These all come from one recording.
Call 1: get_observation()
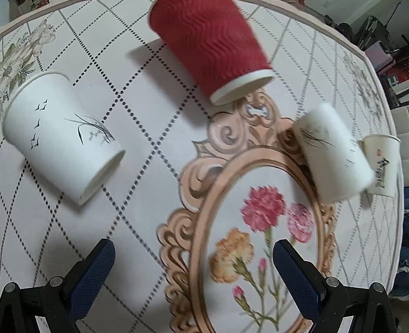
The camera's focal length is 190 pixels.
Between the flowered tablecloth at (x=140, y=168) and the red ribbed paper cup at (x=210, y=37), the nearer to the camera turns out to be the red ribbed paper cup.
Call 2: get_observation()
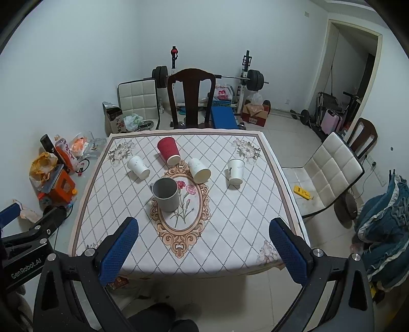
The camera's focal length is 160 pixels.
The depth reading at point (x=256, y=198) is 23 in.
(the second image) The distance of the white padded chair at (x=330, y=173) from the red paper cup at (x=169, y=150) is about 42 in.
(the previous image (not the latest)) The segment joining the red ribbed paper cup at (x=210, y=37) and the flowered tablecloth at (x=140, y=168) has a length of 5 in.
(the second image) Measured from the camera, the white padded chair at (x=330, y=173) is 34 in away.
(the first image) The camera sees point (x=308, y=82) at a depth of 9 in.
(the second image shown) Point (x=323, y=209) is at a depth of 35 in.
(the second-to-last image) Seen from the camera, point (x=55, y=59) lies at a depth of 6 in.
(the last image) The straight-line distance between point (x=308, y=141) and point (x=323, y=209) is 69 in.
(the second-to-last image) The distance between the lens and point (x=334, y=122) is 6 in.
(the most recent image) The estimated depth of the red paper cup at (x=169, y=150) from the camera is 26 in.
